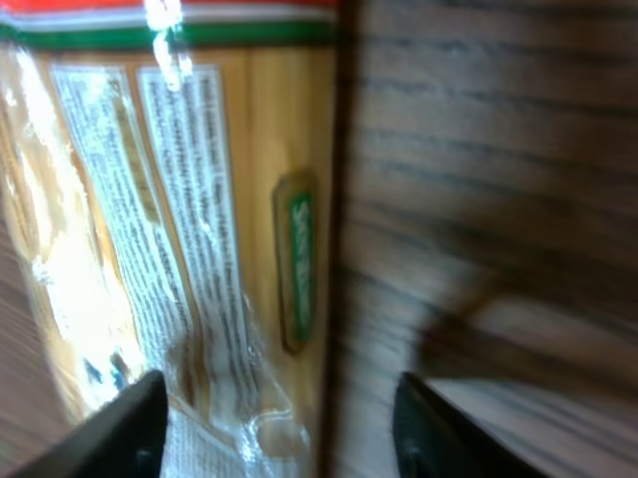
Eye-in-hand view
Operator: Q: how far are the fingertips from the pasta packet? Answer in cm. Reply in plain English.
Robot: The Euclidean distance from the gripper fingertips to the pasta packet is 6.5 cm.
